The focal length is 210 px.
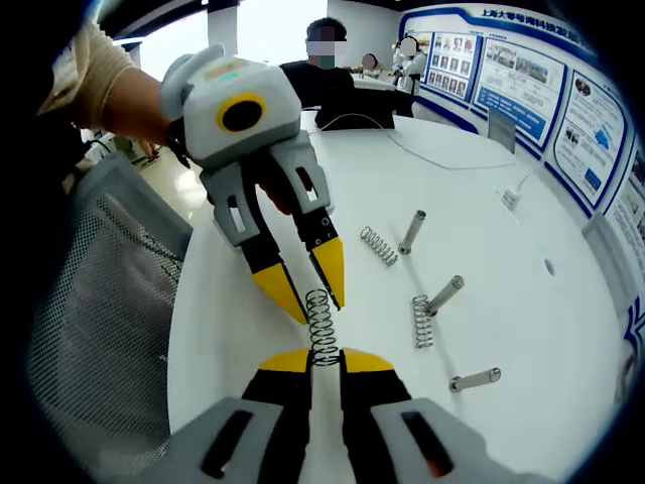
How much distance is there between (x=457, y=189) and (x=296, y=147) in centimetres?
34.5

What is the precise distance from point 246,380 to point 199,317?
3.12 inches

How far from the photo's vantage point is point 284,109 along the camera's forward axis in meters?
0.103

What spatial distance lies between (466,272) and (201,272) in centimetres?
31.4

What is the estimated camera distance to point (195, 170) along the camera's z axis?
5.732ft

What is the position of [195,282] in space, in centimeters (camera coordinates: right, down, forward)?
(-14.4, 3.6, 19.8)

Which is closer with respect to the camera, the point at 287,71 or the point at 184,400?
the point at 184,400

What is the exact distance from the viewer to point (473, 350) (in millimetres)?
162

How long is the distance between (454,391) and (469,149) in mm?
683

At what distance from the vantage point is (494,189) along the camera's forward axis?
1.217 ft

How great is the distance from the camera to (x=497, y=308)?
0.625 ft

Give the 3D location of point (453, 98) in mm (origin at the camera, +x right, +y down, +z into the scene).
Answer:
(1761, -2114, 2001)

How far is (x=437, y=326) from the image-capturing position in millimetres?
181

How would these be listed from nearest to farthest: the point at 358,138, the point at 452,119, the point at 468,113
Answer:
the point at 358,138, the point at 468,113, the point at 452,119

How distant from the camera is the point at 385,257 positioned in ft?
0.747

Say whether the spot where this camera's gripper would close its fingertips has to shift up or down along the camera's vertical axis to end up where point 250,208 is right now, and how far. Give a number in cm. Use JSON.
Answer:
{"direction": "up", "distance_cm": 9.0}

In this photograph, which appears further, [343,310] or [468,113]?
[468,113]

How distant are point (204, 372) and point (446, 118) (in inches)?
136.37

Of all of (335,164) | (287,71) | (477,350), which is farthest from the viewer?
(287,71)

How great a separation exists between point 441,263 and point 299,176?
19.3 centimetres

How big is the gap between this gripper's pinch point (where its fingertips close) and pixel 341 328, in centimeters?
5.6

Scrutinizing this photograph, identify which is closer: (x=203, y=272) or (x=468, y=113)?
(x=203, y=272)

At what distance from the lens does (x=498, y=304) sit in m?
0.194

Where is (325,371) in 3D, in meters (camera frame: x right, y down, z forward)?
(-0.002, 0.101, 0.155)

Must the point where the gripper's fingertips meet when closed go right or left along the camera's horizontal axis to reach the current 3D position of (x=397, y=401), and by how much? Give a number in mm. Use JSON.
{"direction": "right", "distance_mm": 20}

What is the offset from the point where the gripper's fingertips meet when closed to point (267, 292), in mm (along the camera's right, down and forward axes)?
(-43, -33, 8)

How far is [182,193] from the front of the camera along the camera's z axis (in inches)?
59.58
